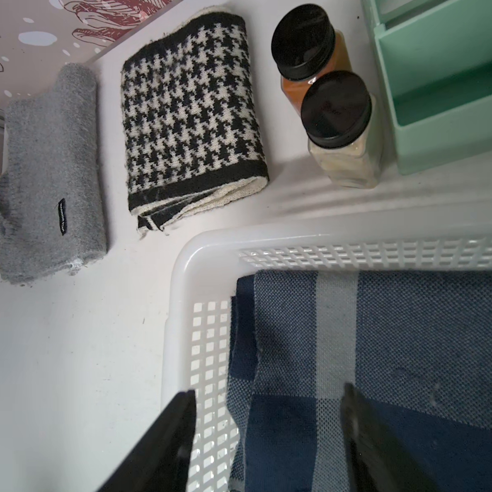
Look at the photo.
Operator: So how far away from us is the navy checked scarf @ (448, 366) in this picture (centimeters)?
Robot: It's 18.7 centimeters away.
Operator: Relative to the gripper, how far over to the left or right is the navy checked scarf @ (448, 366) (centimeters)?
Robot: Roughly 12.2 centimeters right for the navy checked scarf @ (448, 366).
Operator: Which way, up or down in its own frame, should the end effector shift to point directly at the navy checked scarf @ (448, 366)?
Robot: To aim directly at the navy checked scarf @ (448, 366), the end effector must shift, in its own frame, down.
